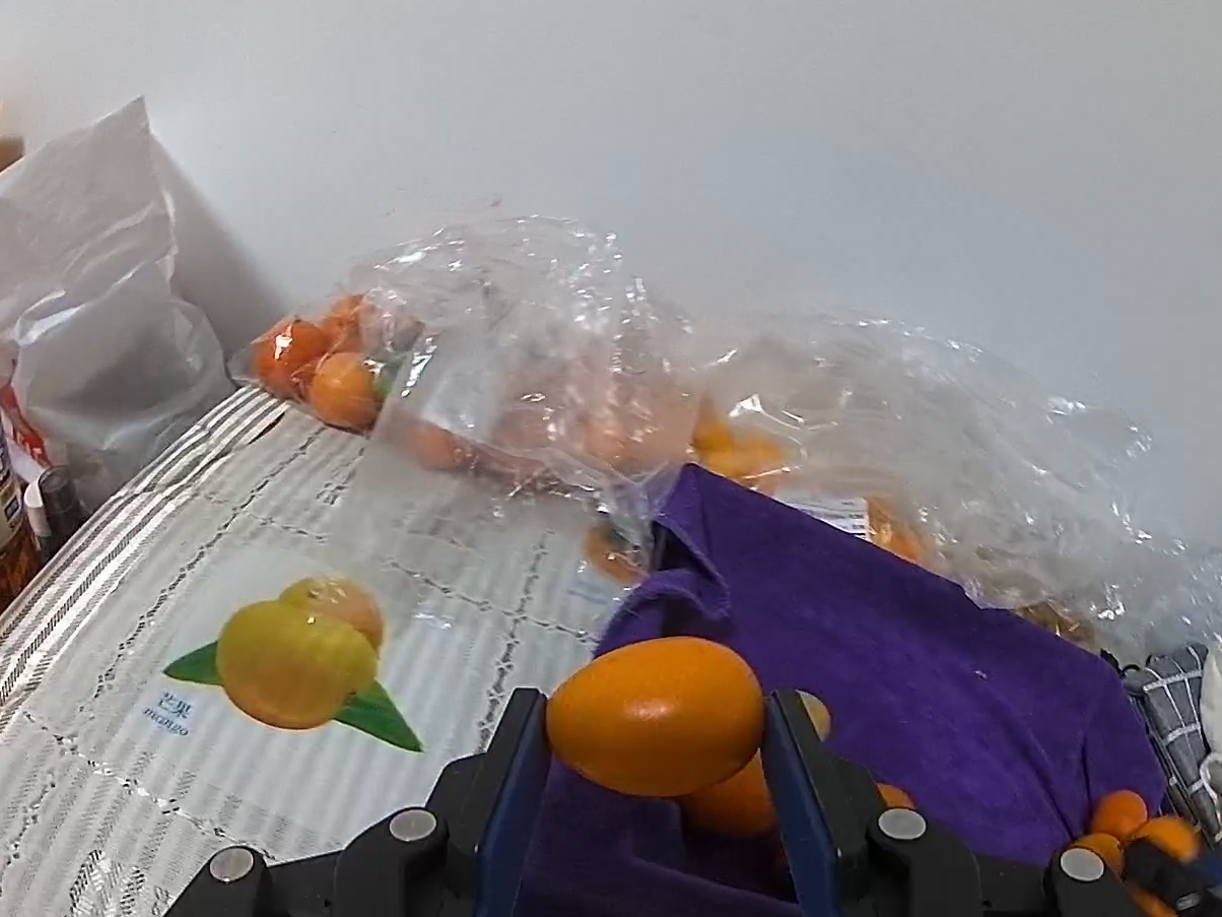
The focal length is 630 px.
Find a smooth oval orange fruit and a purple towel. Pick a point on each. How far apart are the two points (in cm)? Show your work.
Smooth oval orange fruit: at (654, 729), depth ≈ 10.4 cm
Purple towel: at (920, 666), depth ≈ 30.6 cm
Gap in the image plane ≈ 14.3 cm
Depth gap = 30.6 − 10.4 = 20.2 cm
Total distance = √(gap in the image plane² + depth gap²) = √(14.3² + 20.2²) = 24.7 cm
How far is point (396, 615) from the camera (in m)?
0.209
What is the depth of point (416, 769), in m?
0.169
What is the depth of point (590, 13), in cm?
25.9
